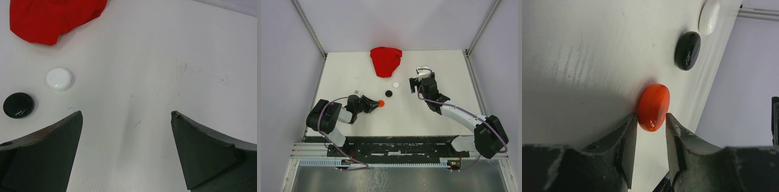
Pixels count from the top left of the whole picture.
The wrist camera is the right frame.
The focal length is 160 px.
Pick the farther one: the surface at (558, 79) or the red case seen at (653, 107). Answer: The red case seen at (653, 107)
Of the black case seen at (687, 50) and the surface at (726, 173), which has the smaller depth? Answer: The surface at (726, 173)
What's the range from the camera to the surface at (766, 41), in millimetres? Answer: 715 millimetres
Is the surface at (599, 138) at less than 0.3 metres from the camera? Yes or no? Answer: Yes
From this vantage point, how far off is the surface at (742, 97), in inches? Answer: 29.3 inches
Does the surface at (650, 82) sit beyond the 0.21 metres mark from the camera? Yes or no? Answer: No
